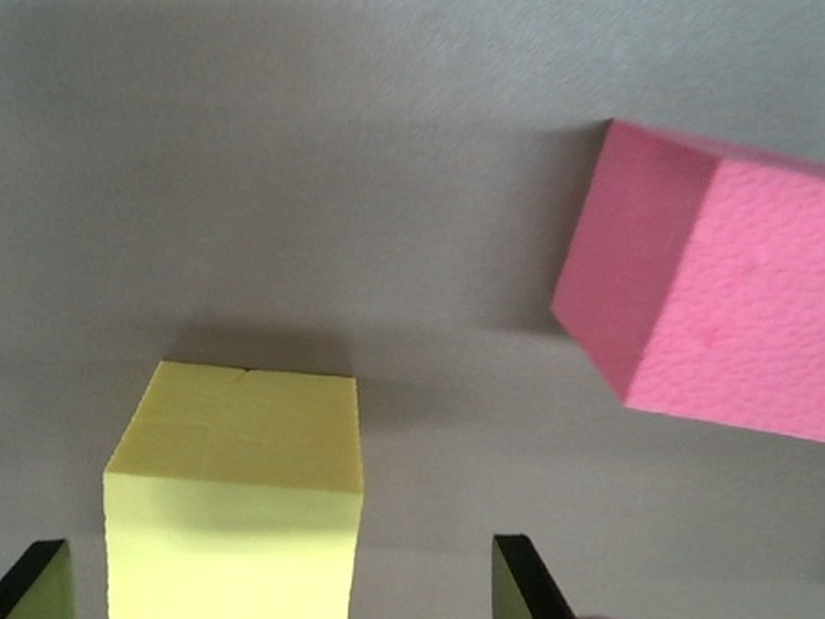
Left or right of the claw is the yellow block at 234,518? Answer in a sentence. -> With the gripper as reference, the yellow block at 234,518 sits to the left.
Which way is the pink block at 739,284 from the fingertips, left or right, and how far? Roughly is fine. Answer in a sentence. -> To line the gripper up with the pink block at 739,284, it needs to move 10 centimeters right.
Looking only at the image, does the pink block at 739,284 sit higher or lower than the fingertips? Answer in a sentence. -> In the image, the pink block at 739,284 appears higher than the fingertips.
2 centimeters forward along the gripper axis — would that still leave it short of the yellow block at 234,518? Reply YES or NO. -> NO
